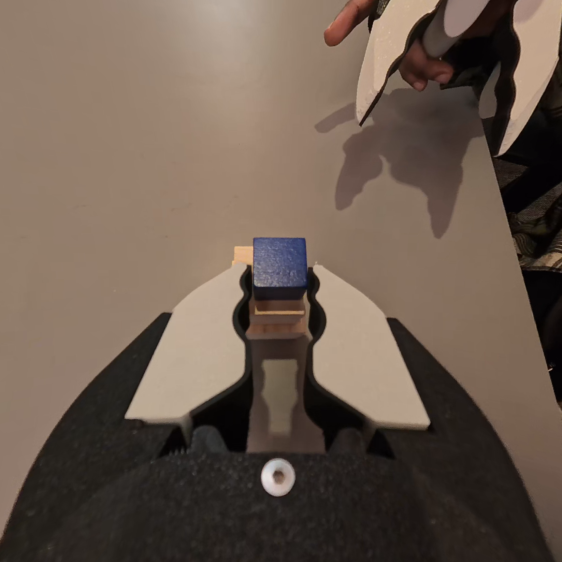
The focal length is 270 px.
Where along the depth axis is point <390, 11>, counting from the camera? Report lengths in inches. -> 6.8in
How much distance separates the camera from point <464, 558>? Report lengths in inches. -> 1.6in
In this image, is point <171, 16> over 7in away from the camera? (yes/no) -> yes
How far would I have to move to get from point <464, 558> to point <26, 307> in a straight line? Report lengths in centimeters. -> 29.5cm
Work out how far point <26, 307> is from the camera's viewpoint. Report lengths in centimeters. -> 22.1cm
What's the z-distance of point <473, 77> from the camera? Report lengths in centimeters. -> 27.4cm
